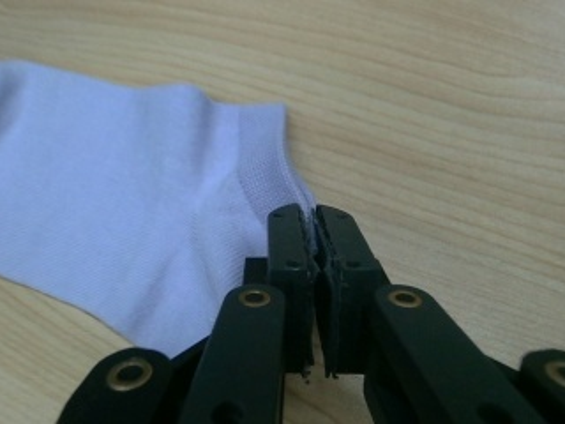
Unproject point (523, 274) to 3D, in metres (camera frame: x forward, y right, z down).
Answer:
(0.114, 0.071, 0.018)

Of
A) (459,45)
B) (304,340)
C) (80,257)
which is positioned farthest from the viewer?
(459,45)

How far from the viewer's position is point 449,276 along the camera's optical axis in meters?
0.11

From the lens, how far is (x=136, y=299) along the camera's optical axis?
0.374 ft

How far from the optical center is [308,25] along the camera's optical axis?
16.0 centimetres

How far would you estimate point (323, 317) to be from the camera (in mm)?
83

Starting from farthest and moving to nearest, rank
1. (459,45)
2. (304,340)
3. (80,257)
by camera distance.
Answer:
(459,45) → (80,257) → (304,340)

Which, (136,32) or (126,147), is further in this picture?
(136,32)

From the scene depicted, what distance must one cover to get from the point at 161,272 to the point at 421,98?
0.11 metres

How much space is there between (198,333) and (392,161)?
0.08m

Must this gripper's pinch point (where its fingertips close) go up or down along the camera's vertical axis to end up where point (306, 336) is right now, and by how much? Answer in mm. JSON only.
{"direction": "down", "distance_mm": 19}

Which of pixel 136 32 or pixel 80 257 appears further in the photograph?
pixel 136 32

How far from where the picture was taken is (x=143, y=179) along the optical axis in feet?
0.43

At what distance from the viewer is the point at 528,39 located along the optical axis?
15.1cm

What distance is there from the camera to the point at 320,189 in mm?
129

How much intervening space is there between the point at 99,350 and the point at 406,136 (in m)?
0.12

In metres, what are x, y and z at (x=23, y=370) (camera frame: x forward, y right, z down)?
(0.109, -0.075, 0.046)

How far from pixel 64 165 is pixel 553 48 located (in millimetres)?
188

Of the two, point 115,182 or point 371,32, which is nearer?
point 115,182

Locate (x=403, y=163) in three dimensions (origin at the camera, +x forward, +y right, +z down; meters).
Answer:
(0.131, 0.041, -0.016)

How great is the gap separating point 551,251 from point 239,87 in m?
0.12

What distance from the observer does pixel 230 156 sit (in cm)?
13.0

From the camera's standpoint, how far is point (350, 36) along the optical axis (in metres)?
0.16

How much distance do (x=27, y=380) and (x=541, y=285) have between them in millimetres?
151

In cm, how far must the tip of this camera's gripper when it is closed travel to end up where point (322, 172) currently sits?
2.8

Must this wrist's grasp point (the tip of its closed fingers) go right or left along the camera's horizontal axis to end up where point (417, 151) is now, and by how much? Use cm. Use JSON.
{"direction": "right", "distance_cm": 4.0}

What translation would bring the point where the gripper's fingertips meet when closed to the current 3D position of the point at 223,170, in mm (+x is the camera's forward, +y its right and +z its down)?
(6, -25, -19)
